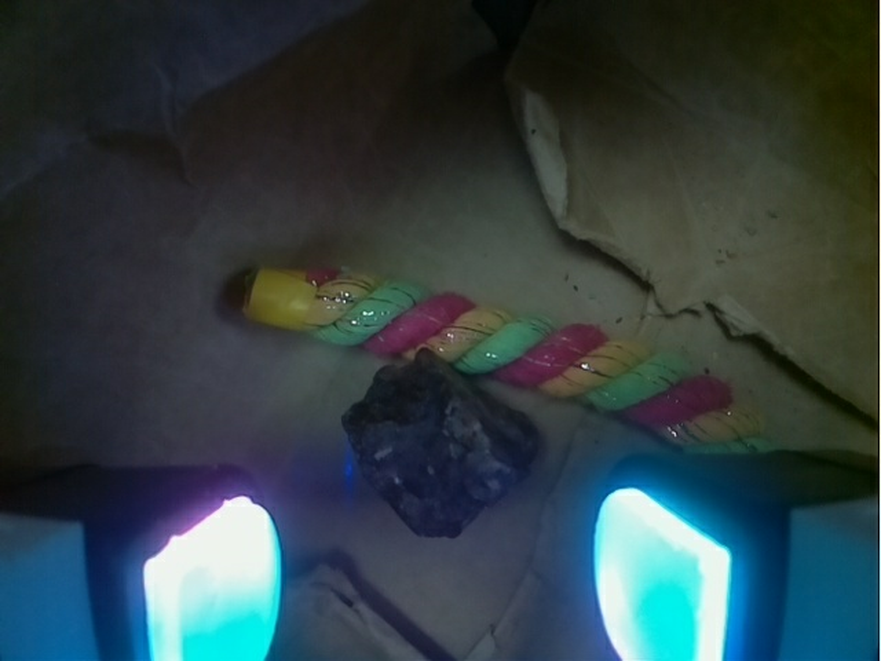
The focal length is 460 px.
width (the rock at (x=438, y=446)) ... 4 cm.
